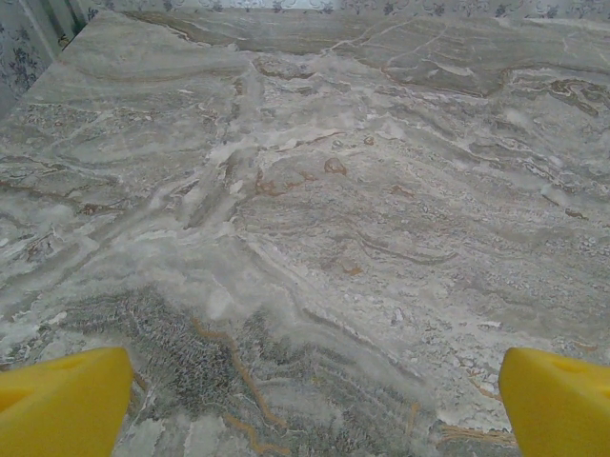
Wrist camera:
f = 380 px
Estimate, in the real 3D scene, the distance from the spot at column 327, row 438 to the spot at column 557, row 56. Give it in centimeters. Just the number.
35.7

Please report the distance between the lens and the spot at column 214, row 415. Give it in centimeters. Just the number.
14.5

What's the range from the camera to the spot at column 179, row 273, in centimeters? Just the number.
18.5

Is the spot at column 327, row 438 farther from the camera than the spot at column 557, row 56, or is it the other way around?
spot at column 557, row 56

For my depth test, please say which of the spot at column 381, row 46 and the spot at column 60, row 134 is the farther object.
spot at column 381, row 46

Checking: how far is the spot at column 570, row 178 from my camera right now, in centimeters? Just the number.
22.6

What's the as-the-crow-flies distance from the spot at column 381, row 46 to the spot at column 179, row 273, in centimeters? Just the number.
26.7

